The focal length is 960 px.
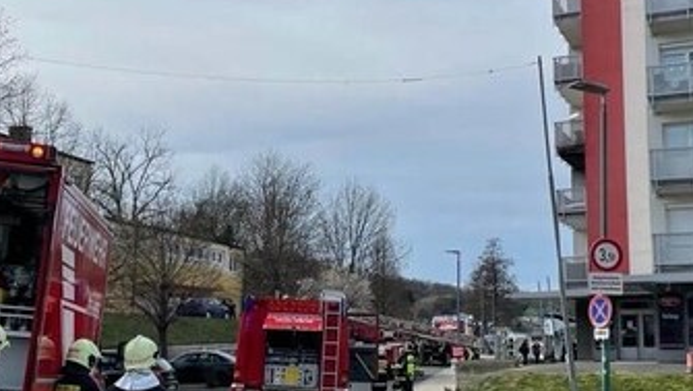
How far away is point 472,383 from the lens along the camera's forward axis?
31843mm

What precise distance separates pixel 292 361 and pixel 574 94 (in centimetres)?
2629

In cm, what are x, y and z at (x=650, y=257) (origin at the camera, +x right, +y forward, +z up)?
(1118, 3429, -227)

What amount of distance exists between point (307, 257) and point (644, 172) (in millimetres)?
29551

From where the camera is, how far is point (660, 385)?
24.8 m

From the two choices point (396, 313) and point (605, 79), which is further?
point (396, 313)

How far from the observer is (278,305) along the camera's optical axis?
2091 cm

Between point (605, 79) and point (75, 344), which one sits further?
point (605, 79)

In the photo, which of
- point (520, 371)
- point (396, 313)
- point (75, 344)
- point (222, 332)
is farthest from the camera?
point (396, 313)

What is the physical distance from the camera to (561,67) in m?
41.3

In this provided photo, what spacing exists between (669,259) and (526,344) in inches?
852

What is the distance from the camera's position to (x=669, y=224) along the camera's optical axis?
114ft

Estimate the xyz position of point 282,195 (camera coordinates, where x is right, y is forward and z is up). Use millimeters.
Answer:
(-4079, 62297, -24)

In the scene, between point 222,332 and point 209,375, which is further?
point 222,332

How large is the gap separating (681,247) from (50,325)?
2897 cm

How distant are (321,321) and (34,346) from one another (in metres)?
12.5

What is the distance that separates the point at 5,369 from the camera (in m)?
8.60

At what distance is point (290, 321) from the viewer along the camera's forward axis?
20.6m

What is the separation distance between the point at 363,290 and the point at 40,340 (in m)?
63.9

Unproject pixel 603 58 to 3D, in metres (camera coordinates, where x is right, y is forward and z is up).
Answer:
(10.07, 37.05, 5.36)

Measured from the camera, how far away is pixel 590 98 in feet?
124

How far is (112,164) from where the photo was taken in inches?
1870

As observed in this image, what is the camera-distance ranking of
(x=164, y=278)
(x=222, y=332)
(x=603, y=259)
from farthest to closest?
(x=222, y=332) > (x=164, y=278) > (x=603, y=259)
